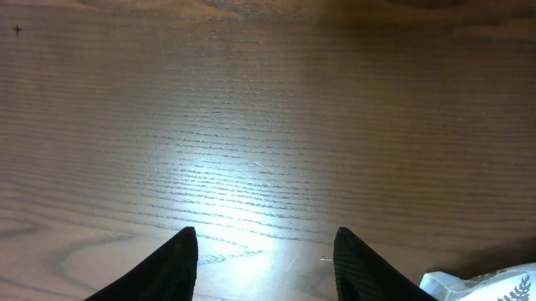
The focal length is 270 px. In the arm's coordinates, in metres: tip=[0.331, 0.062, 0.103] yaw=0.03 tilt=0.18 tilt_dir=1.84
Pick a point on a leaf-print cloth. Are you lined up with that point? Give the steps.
Leaf-print cloth: pixel (503, 285)
Where the gripper would land: (273, 157)
Error right in the image ≈ 0.175 m
Error up in the image ≈ -0.092 m
Image right, in the arm's axes = (cos(yaw), sin(yaw)) = (cos(0.03), sin(0.03)) = (1.000, 0.030)
Image up, in the arm's axes = (-sin(yaw), cos(yaw)) = (-0.030, 1.000)
Move = error right * image right + error up * image up = 0.175 * (1.000, 0.030) + (-0.092) * (-0.030, 1.000) = (0.178, -0.087) m
Goal = tip + move = (0.331, 0.062) + (0.178, -0.087) = (0.509, -0.025) m
Length of the move = sqrt(0.178^2 + (-0.087)^2) = 0.198 m
Lined up (within 0.02 m)? 0.198 >= 0.02, so no
